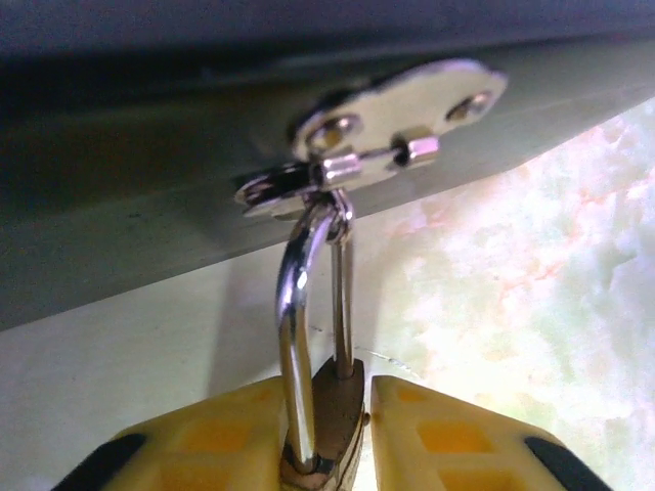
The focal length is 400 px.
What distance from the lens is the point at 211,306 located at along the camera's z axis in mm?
101

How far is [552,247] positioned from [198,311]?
0.130 m

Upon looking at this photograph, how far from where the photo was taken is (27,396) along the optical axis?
0.083 meters

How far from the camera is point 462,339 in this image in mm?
128

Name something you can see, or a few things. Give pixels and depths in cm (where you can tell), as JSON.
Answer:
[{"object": "thin silver shackle", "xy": [292, 297], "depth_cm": 5.1}, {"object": "padlock", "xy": [336, 408]}, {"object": "clasp", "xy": [394, 118], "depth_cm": 3.9}]

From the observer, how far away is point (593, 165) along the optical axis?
0.573 ft

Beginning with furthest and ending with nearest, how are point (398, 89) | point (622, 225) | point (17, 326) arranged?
point (622, 225) → point (17, 326) → point (398, 89)

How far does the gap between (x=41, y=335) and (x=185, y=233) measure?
0.053 meters

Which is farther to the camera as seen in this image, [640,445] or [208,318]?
[640,445]

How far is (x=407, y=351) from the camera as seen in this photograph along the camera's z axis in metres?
0.119

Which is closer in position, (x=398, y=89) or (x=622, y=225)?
(x=398, y=89)

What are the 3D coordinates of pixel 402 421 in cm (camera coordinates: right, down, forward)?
(1.3, 3.0, 6.8)

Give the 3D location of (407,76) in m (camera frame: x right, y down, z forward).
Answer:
(0.007, -0.014, 0.033)

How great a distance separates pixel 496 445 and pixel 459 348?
6.8cm

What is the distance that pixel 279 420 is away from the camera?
0.068 meters

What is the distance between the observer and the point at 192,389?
3.75 inches

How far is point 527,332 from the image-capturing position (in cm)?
13.8

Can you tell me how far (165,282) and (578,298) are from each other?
146 mm
